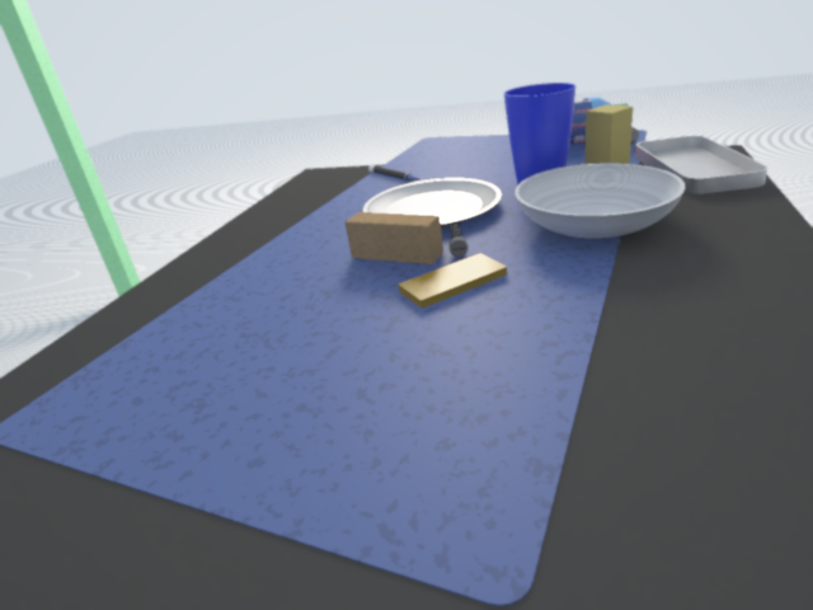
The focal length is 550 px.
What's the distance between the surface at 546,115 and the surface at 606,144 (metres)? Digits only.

0.065

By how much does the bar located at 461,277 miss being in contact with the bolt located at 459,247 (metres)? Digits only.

0.015

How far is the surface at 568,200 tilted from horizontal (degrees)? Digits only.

31

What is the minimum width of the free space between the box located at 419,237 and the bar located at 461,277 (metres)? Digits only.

0.021

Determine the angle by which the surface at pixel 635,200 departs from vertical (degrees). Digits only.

57

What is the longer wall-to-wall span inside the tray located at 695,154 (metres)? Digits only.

0.142

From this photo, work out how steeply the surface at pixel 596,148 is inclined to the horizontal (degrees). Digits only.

90

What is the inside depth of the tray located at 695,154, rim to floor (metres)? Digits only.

0.013

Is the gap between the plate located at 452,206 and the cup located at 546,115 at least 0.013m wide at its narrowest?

Yes

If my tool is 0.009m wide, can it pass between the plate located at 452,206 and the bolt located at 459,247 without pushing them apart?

No

